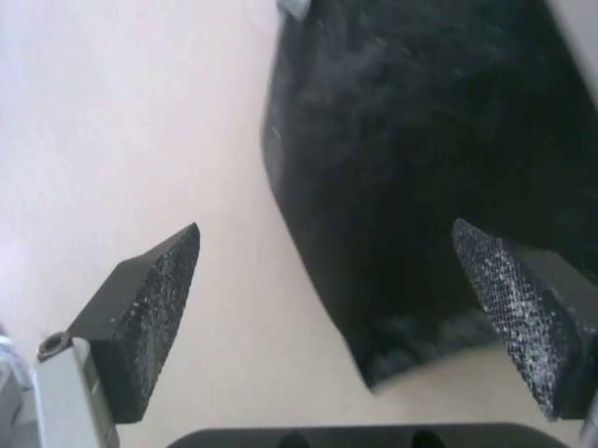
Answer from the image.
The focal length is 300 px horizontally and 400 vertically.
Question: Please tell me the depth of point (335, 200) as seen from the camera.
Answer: Roughly 331 millimetres.

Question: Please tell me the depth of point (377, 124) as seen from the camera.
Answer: Roughly 287 millimetres.

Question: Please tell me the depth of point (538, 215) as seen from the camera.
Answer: Roughly 258 millimetres.

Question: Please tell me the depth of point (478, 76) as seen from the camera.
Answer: Roughly 245 millimetres.

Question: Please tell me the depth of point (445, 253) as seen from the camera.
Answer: Roughly 299 millimetres.

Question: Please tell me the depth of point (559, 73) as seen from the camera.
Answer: Roughly 228 millimetres.

